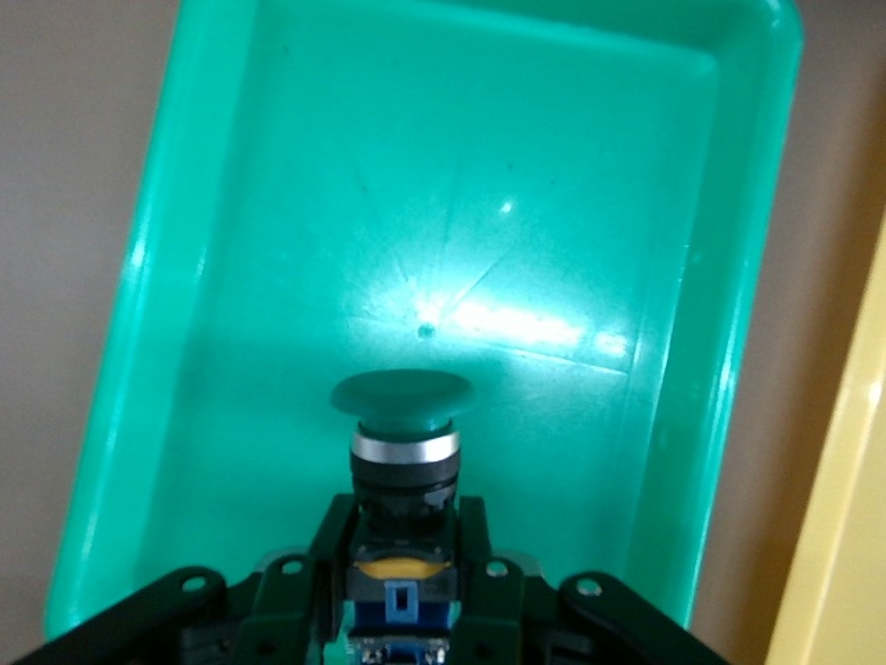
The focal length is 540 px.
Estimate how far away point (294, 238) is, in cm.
23.9
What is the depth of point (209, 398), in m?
0.239
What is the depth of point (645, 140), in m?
0.236
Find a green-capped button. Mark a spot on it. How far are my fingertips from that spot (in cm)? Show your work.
Where the fingertips would meet: pixel (411, 530), depth ≈ 16.4 cm
Green-capped button: pixel (403, 399), depth ≈ 14.3 cm
Ahead = object depth - fingertip depth = 14.3 - 16.4 = -2.1 cm
Right of the fingertips ≈ -0.1 cm
Down from the fingertips ≈ -4.2 cm
Total distance = √(ahead² + right² + down²) = √((-2.1)² + (-0.1)² + (-4.2)²) = 4.7 cm
